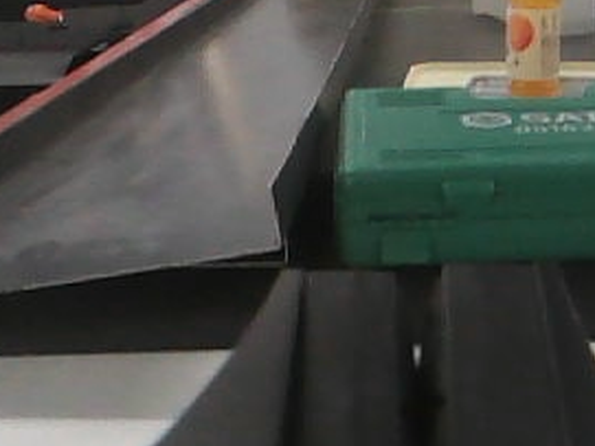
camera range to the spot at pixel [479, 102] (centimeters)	92.4
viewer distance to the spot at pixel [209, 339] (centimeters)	77.3
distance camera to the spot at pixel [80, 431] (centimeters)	68.2
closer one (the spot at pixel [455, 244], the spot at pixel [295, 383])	spot at pixel [295, 383]
